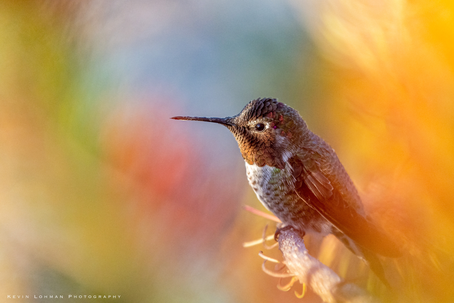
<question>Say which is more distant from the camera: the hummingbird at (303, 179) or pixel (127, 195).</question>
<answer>pixel (127, 195)</answer>
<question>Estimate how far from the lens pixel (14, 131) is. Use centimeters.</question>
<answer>12.7</answer>
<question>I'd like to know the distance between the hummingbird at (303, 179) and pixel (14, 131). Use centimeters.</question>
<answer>11.4</answer>
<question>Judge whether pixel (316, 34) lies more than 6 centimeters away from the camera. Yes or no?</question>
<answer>yes</answer>
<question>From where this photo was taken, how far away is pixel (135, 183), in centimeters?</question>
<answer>13.2</answer>
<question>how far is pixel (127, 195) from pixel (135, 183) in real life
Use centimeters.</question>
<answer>0.6</answer>
